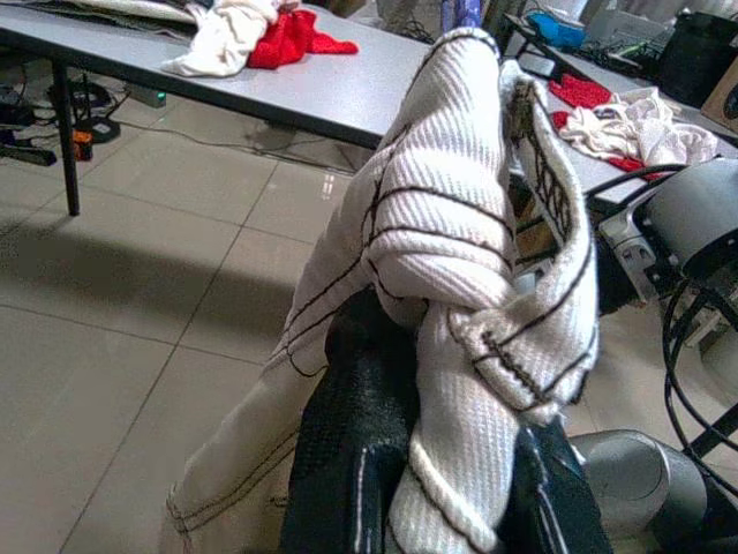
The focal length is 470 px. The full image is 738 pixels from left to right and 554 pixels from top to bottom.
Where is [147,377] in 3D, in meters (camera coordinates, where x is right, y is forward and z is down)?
(-0.495, 1.003, 0.215)

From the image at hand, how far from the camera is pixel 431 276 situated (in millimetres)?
61

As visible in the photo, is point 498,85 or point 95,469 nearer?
point 498,85

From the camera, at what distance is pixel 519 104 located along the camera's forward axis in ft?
0.260

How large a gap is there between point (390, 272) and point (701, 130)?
922 millimetres

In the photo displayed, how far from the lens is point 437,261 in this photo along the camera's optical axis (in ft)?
0.202

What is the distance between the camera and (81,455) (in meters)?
0.867

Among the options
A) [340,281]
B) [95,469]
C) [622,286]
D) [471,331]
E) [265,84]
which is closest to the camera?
[471,331]

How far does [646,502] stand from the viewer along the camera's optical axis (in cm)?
33.8

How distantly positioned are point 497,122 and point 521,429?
4.6 centimetres

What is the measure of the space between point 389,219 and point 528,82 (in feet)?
0.131

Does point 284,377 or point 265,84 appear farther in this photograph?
point 265,84

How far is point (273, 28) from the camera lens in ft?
2.184

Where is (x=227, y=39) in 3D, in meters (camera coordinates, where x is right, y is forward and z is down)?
(-0.184, 0.573, -0.296)

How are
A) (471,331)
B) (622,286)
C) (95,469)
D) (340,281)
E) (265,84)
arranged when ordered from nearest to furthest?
(471,331) → (340,281) → (622,286) → (265,84) → (95,469)

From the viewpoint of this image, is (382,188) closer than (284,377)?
Yes

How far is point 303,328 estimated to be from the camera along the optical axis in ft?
0.380

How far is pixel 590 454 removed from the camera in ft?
1.218

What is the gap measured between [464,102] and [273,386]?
83 millimetres

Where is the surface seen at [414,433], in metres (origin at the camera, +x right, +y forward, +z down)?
(0.005, 0.062, 0.021)

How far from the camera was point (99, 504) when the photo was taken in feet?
2.701

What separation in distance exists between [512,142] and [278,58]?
0.670 metres

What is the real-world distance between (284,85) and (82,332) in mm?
786
